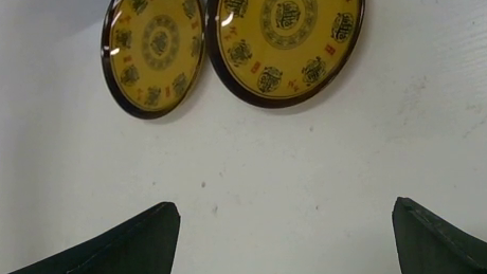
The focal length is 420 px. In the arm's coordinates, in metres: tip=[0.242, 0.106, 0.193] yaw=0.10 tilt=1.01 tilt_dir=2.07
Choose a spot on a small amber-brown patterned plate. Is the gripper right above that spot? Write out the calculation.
Small amber-brown patterned plate: pixel (284, 11)
Going straight down, the gripper lands at: (421, 185)
Error right in the picture ≈ -0.106 m
Error up in the picture ≈ 0.141 m
Picture right, in the arm's axes = (cos(yaw), sin(yaw)) = (cos(0.10), sin(0.10)) = (0.995, 0.100)
Picture up, in the arm's axes = (-sin(yaw), cos(yaw)) = (-0.100, 0.995)
Move = error right * picture right + error up * picture up = -0.106 * (0.995, 0.100) + 0.141 * (-0.100, 0.995) = (-0.120, 0.130) m
Goal = tip + move = (0.242, 0.106) + (-0.120, 0.130) = (0.122, 0.236) m
Length of the move = sqrt((-0.120)^2 + 0.130^2) = 0.177 m
Lined up (within 0.02 m)? 0.177 >= 0.02, so no
